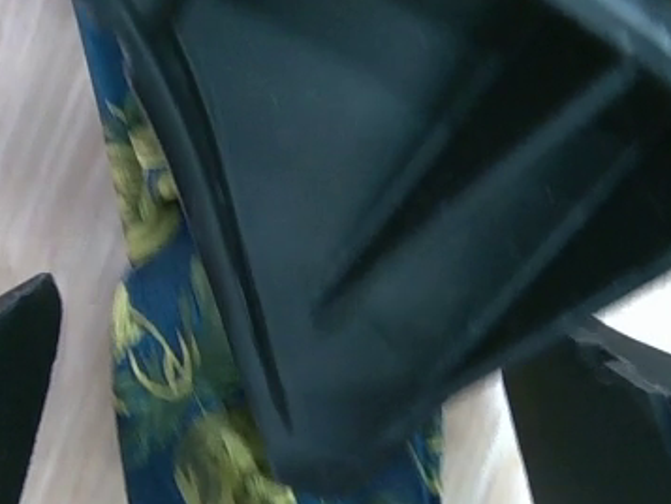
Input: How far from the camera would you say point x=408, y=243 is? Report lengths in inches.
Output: About 3.2 in.
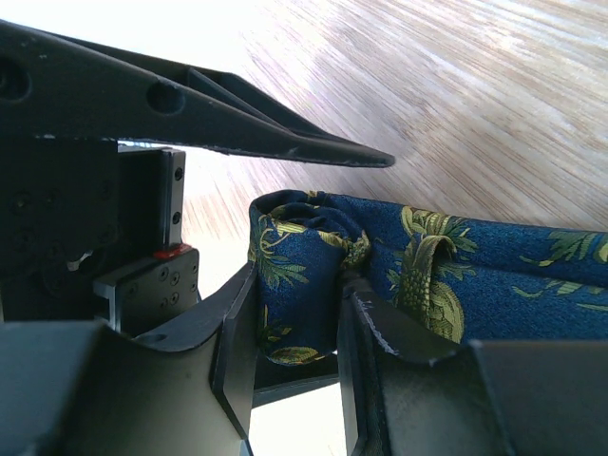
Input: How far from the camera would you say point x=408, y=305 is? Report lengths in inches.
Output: About 4.7 in.
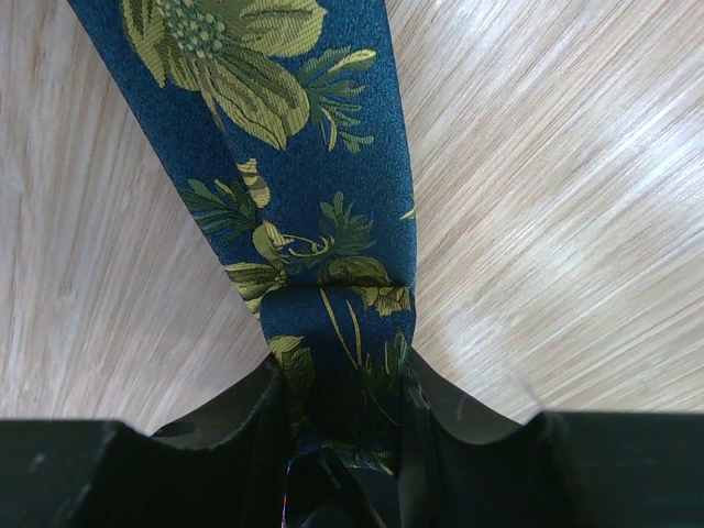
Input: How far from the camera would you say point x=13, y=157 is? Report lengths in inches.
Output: About 3.7 in.
